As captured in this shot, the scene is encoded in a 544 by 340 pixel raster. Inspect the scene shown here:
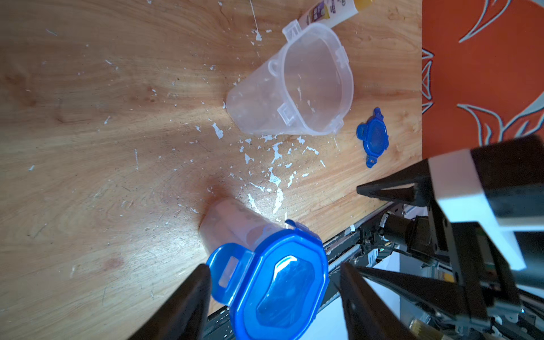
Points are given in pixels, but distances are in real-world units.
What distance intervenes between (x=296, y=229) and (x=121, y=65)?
226 mm

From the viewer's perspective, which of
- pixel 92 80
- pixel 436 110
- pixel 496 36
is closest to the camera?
pixel 92 80

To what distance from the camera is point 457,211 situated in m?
0.126

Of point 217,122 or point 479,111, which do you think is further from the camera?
point 479,111

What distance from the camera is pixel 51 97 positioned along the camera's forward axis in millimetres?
168

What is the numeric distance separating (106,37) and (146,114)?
0.236 ft

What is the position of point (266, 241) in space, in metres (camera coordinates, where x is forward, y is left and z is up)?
(0.131, 0.006, -0.050)

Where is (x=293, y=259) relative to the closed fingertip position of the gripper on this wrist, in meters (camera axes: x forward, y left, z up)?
(0.044, -0.013, -0.014)

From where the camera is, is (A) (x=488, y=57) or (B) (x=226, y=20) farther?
(A) (x=488, y=57)

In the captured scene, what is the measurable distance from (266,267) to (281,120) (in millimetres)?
101

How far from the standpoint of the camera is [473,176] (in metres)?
0.121

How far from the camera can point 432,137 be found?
2.071 ft

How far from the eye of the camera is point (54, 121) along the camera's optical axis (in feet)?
0.558

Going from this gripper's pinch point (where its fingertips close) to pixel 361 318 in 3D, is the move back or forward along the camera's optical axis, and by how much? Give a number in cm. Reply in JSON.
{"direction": "back", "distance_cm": 2.4}

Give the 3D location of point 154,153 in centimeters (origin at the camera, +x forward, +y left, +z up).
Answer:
(21.3, 13.5, 1.1)

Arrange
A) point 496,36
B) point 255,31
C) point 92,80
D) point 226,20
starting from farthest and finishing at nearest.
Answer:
point 496,36 > point 255,31 > point 226,20 > point 92,80

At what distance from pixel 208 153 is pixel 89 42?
145 mm

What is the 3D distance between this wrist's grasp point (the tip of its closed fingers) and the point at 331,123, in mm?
123

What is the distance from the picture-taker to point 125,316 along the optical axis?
210mm

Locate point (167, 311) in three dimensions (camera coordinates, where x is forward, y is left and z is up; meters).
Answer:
(0.066, 0.037, -0.048)

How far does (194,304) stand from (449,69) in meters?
0.803

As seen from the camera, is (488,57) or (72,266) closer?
(72,266)

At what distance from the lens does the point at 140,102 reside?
0.203 meters

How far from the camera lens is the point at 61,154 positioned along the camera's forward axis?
0.570 feet

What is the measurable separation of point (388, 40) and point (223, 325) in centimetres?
62.6

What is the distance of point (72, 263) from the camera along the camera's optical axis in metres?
0.183

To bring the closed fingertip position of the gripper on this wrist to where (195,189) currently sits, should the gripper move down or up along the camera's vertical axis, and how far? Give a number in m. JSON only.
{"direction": "up", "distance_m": 0.020}
